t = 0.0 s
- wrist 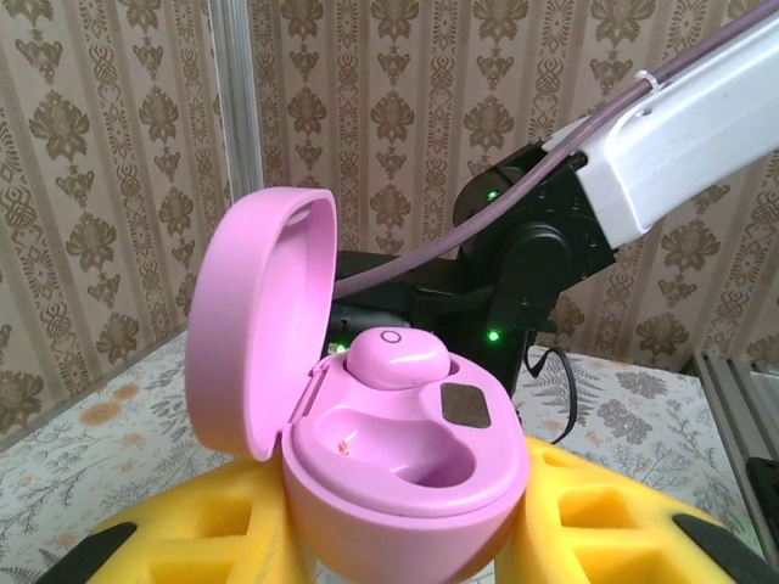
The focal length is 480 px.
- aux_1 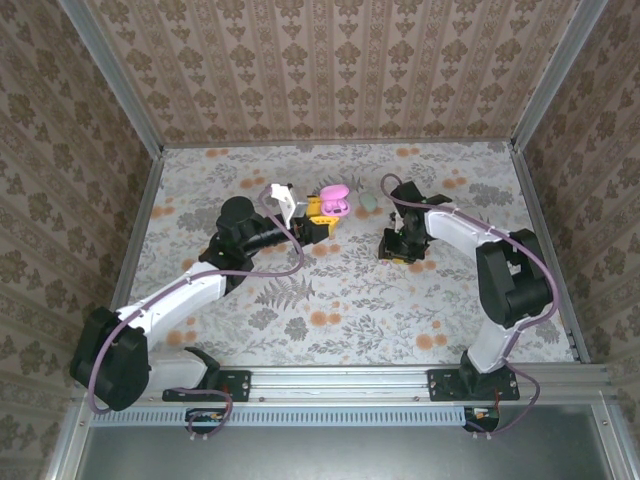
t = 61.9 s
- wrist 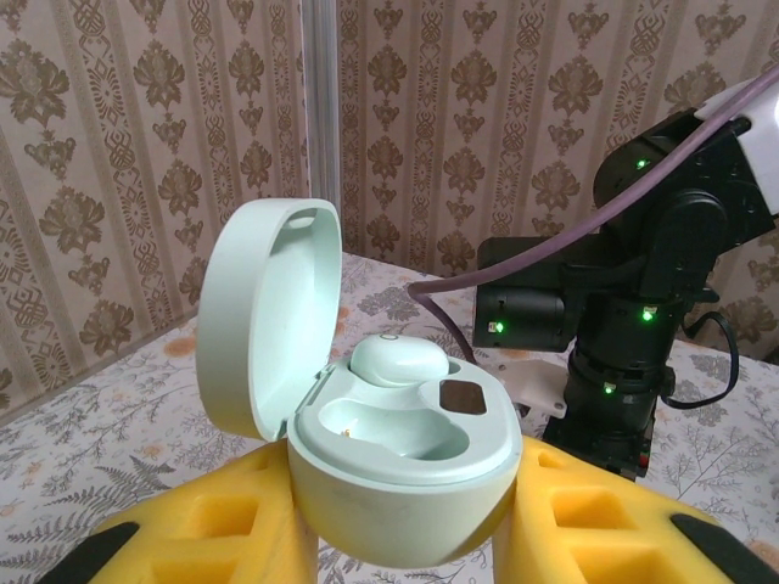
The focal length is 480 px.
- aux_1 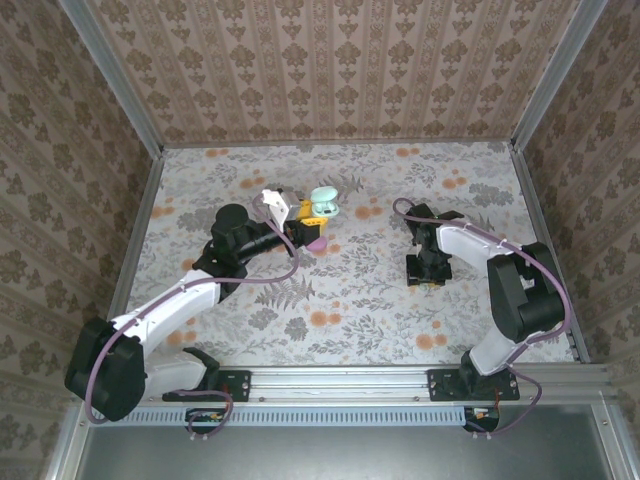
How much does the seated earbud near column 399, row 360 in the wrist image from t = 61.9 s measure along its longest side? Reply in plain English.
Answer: Maybe 2.0 cm.
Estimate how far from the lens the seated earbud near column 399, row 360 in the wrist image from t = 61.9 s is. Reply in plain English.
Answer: Depth: 9.5 cm.
